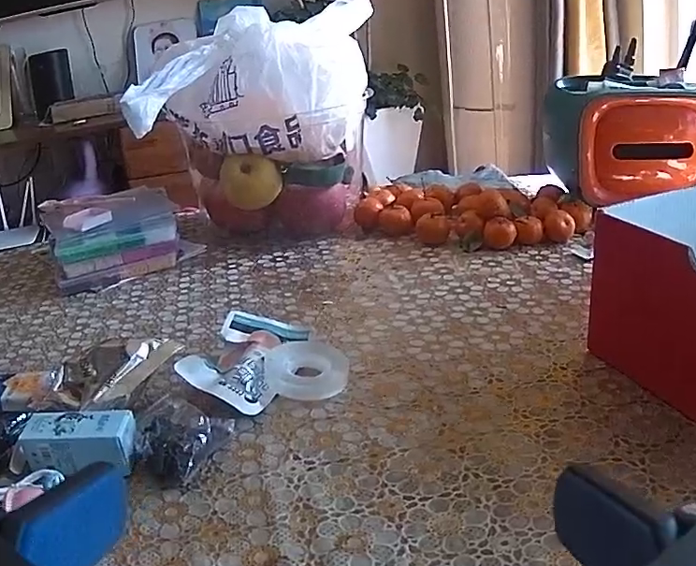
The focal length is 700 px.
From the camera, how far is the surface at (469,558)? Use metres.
0.32
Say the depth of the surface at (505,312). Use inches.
22
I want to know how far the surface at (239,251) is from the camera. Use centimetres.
75
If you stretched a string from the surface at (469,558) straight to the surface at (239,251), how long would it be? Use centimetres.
49
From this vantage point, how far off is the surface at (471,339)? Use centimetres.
53
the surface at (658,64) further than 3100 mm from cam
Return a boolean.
false
